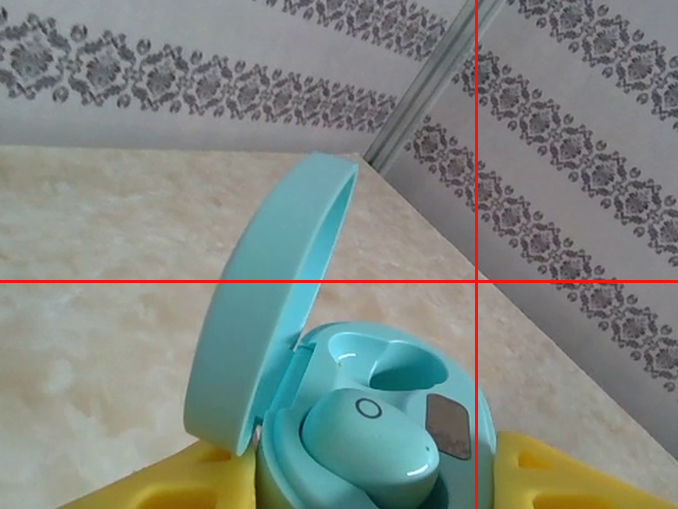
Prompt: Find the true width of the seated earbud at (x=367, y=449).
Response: roughly 1.3 cm

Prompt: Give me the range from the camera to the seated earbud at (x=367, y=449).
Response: roughly 7.7 cm

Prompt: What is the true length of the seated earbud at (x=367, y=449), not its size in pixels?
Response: roughly 2.1 cm

